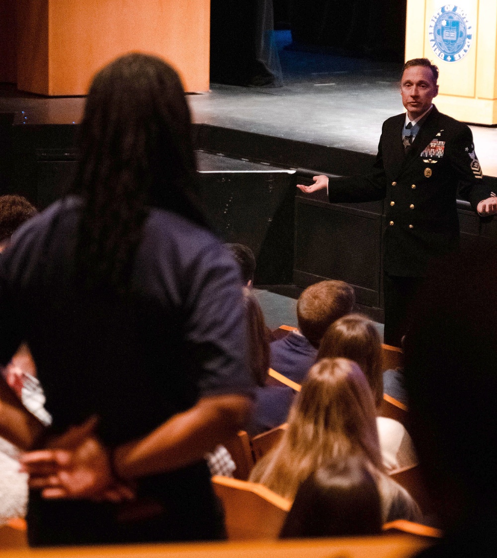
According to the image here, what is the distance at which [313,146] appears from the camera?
34.3ft

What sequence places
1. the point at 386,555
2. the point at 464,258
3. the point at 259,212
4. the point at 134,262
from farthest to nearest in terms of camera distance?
1. the point at 259,212
2. the point at 134,262
3. the point at 386,555
4. the point at 464,258

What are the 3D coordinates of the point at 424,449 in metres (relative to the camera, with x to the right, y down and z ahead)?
(0.11, 0.10, 1.06)

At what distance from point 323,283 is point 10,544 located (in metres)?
2.79

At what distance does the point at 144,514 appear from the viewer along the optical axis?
87.0 inches

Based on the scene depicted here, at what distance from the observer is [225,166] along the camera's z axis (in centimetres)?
1070

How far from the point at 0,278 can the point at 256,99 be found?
13.1 metres

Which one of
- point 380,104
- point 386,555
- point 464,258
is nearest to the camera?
point 464,258

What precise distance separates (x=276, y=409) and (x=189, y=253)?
9.59 ft

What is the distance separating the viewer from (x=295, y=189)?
10.4m

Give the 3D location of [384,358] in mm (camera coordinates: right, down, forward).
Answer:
(507, 295, 6375)

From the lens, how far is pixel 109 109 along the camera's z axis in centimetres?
221

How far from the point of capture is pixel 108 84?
221 centimetres

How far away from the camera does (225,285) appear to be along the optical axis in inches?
83.4

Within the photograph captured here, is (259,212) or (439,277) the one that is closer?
(439,277)

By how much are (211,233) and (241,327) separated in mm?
146

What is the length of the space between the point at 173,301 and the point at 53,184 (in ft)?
27.9

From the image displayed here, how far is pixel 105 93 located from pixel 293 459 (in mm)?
1589

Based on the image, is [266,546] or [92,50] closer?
[266,546]

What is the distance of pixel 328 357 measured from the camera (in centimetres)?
475

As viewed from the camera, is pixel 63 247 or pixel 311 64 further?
pixel 311 64

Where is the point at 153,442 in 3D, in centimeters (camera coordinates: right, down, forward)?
(-12, 20, 213)

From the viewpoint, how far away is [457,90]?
12531 mm
